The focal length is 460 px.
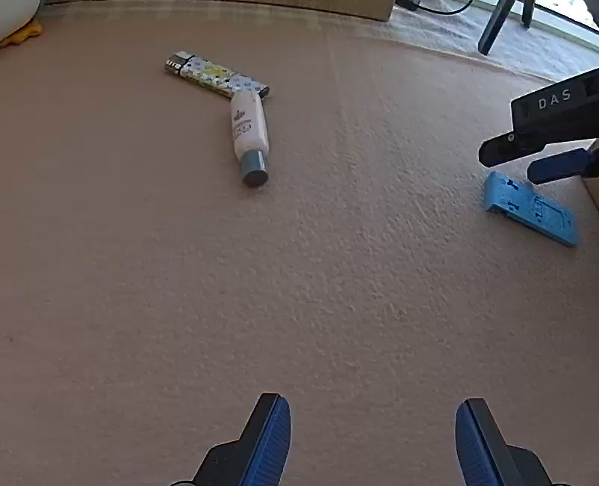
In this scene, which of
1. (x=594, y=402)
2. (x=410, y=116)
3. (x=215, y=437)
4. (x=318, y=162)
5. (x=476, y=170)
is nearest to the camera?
(x=215, y=437)

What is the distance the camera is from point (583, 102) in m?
0.183

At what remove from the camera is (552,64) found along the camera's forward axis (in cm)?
49.5

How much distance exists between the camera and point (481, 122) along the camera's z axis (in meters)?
0.357

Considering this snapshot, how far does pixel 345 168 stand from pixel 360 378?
0.138 metres

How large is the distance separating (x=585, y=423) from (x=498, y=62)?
1.295 feet

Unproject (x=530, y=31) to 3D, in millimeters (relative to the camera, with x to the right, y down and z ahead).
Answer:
(318, -316, 555)

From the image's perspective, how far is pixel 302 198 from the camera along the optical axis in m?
0.266

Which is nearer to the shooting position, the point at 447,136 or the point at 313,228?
the point at 313,228

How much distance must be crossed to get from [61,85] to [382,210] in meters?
0.250

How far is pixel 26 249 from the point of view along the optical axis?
0.703 ft

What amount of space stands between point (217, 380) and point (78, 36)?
0.323 m

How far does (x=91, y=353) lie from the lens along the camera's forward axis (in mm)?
190

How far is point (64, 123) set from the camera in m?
0.273

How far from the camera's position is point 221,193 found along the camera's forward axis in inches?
10.14

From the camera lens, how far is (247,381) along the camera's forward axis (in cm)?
19.6

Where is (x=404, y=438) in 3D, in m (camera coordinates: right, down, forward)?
(0.046, 0.088, 0.190)

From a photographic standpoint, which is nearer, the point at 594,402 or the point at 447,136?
the point at 594,402

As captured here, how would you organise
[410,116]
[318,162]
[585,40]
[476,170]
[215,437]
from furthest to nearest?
[585,40] > [410,116] > [476,170] > [318,162] > [215,437]

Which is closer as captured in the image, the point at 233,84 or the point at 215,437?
the point at 215,437

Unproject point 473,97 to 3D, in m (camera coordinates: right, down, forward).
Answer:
(0.153, -0.135, 0.381)

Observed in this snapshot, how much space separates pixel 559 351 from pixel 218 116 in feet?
0.857

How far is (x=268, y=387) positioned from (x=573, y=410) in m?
0.167
